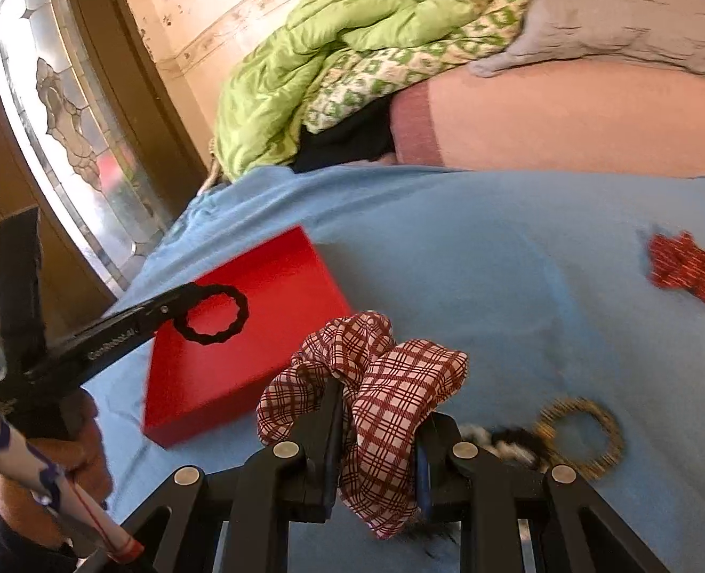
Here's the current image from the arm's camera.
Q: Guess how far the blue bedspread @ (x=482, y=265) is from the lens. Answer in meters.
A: About 0.320 metres from the camera.
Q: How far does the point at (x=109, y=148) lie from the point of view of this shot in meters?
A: Roughly 0.818 metres from the viewpoint.
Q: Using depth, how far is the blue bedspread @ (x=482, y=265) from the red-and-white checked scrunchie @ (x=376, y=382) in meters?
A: 0.262 metres
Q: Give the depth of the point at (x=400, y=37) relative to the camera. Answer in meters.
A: Maybe 0.468 metres.
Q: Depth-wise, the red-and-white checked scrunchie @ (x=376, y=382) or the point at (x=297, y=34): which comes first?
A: Going with the red-and-white checked scrunchie @ (x=376, y=382).
